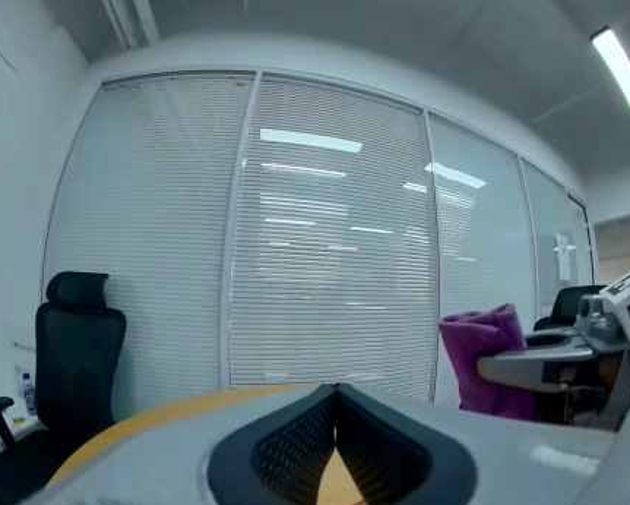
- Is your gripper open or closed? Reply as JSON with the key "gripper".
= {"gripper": "closed"}
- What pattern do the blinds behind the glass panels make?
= The blinds make a pattern of thin horizontal lines.
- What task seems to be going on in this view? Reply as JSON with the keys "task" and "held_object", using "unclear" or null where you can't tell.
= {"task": "unclear", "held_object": null}
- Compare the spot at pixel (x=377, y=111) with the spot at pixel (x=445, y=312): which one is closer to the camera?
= spot at pixel (x=445, y=312)
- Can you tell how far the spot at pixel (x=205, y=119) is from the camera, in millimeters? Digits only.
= 1111
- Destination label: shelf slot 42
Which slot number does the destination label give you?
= Slot 42
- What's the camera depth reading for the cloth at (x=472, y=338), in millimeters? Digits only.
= 156
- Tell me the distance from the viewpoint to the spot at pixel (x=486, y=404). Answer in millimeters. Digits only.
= 137
